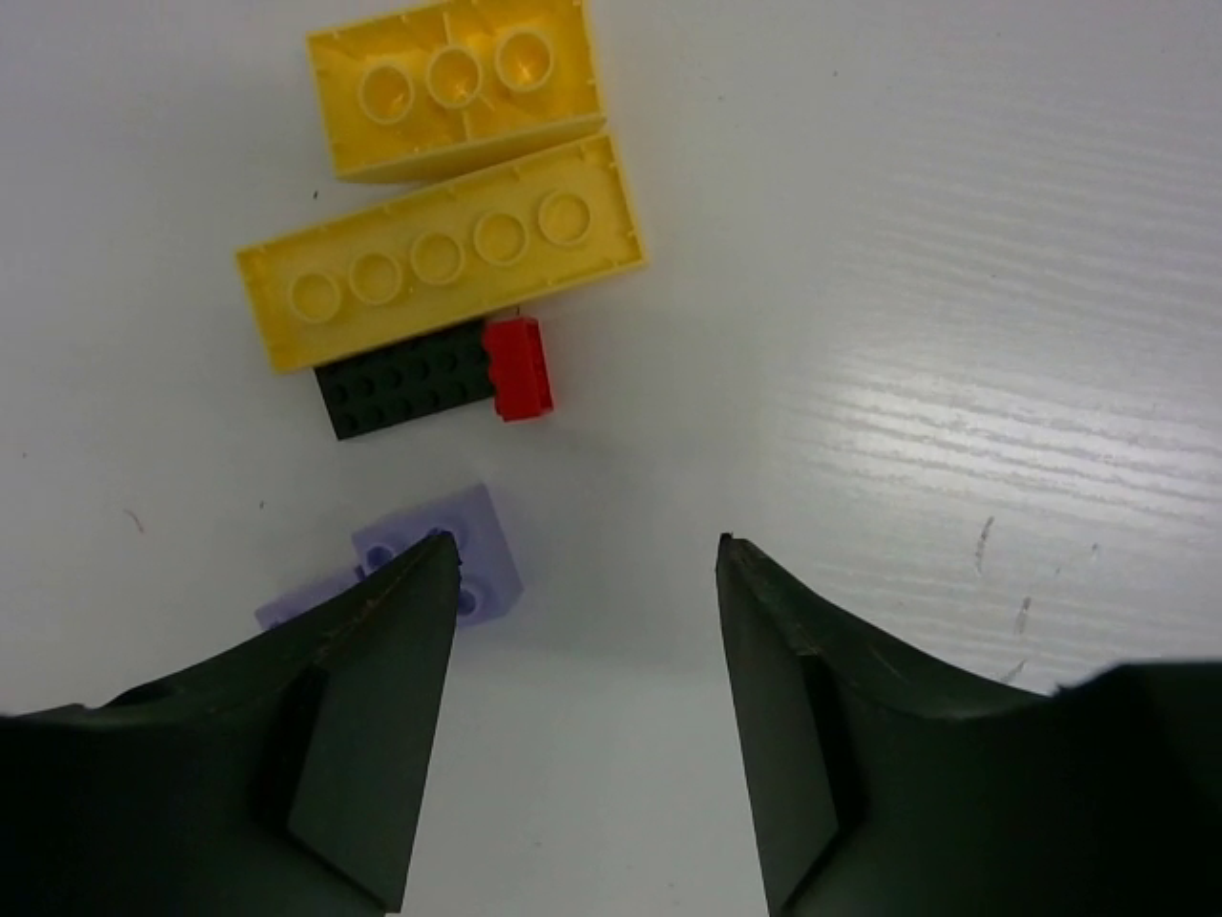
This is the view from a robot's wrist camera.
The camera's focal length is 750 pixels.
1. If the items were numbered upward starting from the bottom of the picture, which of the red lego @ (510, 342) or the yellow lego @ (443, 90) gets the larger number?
the yellow lego
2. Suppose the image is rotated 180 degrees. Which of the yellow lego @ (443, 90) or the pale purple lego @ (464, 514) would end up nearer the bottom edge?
the yellow lego
